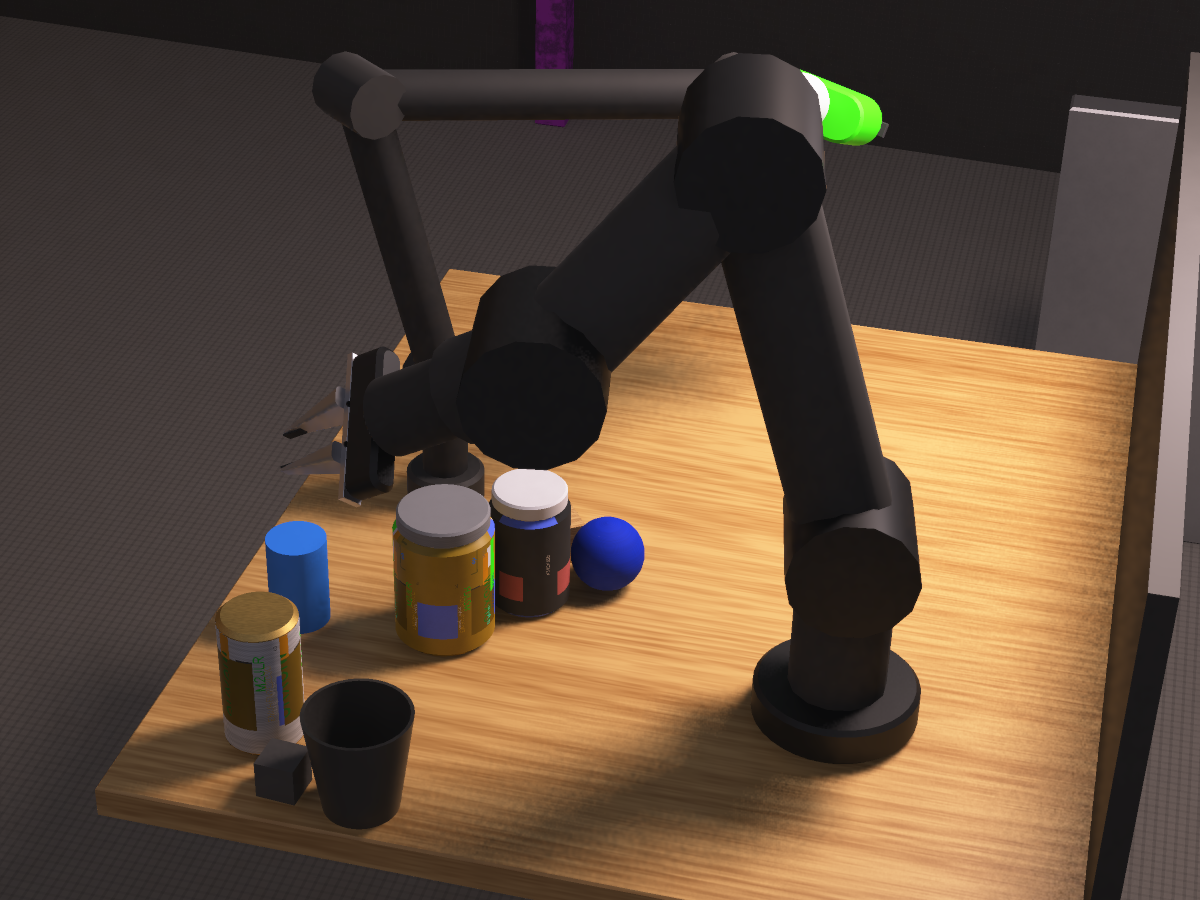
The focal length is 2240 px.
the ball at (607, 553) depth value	1.98 m
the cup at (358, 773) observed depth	1.71 m
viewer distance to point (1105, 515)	2.15 m
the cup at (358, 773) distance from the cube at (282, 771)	0.08 m
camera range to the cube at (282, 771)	1.76 m
